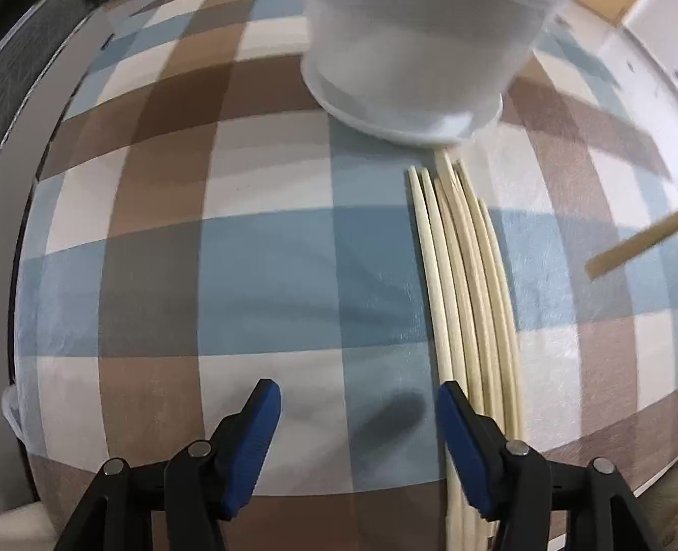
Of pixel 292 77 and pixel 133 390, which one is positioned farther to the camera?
pixel 292 77

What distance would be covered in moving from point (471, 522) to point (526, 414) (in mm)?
64

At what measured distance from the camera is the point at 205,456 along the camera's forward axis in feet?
0.227

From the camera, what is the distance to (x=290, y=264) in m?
0.147

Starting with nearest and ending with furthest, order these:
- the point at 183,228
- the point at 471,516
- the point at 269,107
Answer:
1. the point at 471,516
2. the point at 183,228
3. the point at 269,107

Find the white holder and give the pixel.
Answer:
(419, 50)

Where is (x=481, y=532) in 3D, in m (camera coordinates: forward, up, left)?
(0.108, -0.129, -0.072)

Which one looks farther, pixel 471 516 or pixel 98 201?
pixel 98 201

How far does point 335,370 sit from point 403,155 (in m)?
0.120

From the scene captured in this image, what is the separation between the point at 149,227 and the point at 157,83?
0.466 ft

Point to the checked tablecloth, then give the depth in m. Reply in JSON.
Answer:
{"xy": [154, 268], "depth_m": 0.146}

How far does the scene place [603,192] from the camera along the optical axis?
173 mm

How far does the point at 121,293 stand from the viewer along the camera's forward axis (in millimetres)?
141

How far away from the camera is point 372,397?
0.132 meters

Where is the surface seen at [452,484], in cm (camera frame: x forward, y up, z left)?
(11.8, -9.8, -5.3)

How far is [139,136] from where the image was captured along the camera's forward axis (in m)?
0.171

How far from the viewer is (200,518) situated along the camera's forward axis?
0.154 feet

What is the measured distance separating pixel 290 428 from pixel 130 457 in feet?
0.305

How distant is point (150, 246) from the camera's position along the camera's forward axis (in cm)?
14.9
